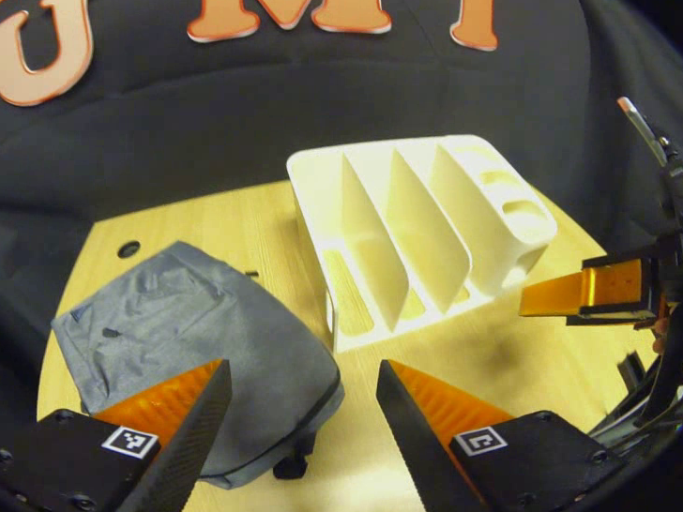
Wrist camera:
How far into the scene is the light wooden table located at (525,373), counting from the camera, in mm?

It's 341 mm away.

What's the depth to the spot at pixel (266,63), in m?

Depth: 0.418 m.

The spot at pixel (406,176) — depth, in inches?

Somewhere near 16.9 in.

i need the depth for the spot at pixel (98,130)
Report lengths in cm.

Roughly 40.2 cm.

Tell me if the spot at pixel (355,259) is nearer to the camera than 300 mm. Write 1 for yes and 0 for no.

0

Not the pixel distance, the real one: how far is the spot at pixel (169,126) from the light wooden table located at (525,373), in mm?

I get 780 mm.

